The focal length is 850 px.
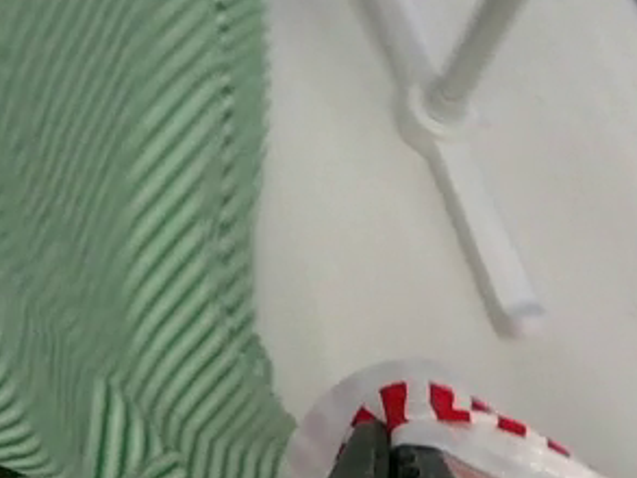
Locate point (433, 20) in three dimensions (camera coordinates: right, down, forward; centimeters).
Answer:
(9.8, -18.0, 72.5)

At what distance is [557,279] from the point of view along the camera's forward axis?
62.9 centimetres

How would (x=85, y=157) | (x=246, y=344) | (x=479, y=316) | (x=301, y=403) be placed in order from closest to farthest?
1. (x=85, y=157)
2. (x=246, y=344)
3. (x=301, y=403)
4. (x=479, y=316)

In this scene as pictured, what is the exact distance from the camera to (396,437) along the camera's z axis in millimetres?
135

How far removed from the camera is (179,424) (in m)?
0.40

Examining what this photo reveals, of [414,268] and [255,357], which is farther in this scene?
[414,268]

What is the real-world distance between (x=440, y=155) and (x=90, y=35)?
34.2cm

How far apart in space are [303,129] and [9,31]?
0.37 metres

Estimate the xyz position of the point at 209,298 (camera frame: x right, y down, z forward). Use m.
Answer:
(-0.053, 0.030, 0.425)

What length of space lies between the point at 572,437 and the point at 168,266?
1.045 ft

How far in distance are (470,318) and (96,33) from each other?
1.116ft

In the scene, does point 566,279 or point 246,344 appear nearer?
point 246,344

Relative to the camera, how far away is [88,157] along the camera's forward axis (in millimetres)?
362

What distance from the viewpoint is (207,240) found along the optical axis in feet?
1.41

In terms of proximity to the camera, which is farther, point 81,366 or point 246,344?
point 246,344

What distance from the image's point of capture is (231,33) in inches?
17.65

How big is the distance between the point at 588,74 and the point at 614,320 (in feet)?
0.78

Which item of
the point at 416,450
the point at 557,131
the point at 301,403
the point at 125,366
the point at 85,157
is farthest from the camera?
the point at 557,131

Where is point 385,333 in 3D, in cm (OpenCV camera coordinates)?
(4.6, 6.5, 57.3)

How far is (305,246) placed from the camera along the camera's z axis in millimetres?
592

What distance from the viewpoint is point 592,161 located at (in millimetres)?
695

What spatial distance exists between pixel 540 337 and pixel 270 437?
0.810 feet

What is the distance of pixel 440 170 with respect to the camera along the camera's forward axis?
2.086ft
